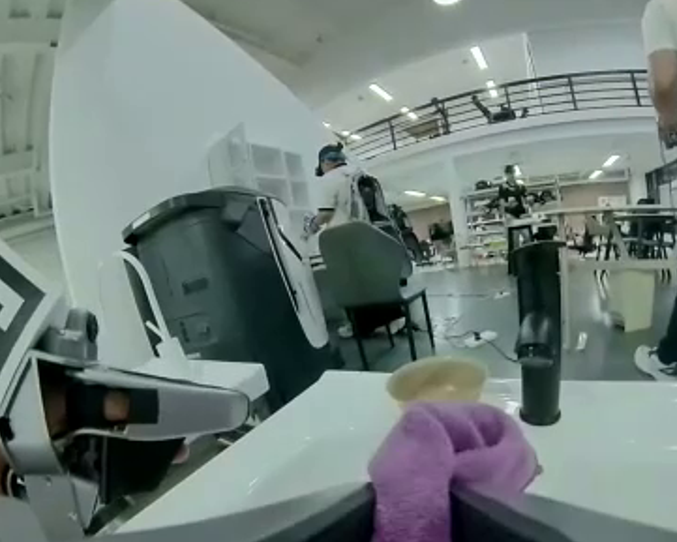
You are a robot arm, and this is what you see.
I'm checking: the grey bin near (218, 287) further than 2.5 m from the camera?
no
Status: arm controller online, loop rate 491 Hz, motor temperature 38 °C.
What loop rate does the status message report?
491 Hz
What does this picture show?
A gripper holds a purple cloth over a white surface, in a large workshop-like room with people, a chair and a big dark bin in the background.
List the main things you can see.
Purple cloth, tan bowl, black tap-like post, white surface, dark bin, chair, people, shelves, railing
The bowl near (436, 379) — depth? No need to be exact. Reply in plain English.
Estimated at 0.3 m.
